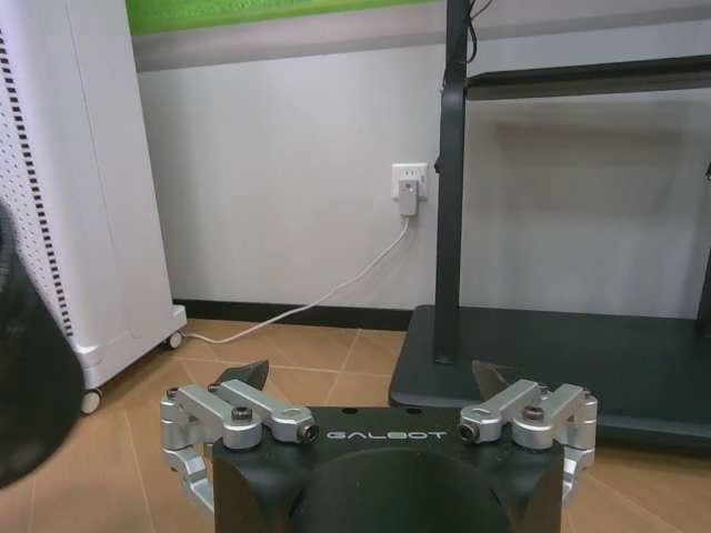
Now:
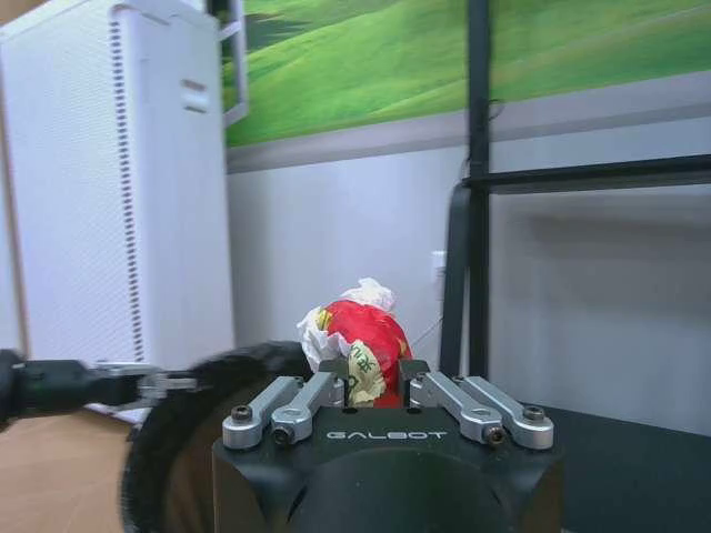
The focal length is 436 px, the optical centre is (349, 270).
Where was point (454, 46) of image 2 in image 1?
out of view
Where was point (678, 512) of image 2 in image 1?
[656, 380]
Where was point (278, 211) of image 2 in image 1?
[201, 122]
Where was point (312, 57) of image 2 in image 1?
out of view
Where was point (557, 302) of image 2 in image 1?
[519, 210]
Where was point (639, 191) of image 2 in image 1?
[600, 98]
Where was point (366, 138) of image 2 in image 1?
[312, 31]
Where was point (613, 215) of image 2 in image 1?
[576, 123]
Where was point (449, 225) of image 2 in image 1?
[448, 132]
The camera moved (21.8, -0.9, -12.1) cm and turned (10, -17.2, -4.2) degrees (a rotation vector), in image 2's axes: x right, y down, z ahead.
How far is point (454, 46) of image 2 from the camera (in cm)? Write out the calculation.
Same point in image 1: out of view, so can't triangulate
Depth by eye ≈ 104.1 cm
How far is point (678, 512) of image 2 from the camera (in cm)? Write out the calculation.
Same point in image 1: (656, 380)
Lens distortion: small
Without the rotation = (656, 380) rotated by (-10, 17.2, 4.2) degrees = (940, 562)
Disparity in x = 940 - 678 = 262 px
Pixels from centre = 940 - 349 = 591 px
Depth = (focal length * move right - pixels from centre * move ahead) / disparity = (436 * 21.8 - 591 * (-12.1)) / 262 = (9504.8 - (-7151.1)) / 262 = 16655.9 / 262 = 63.6 cm
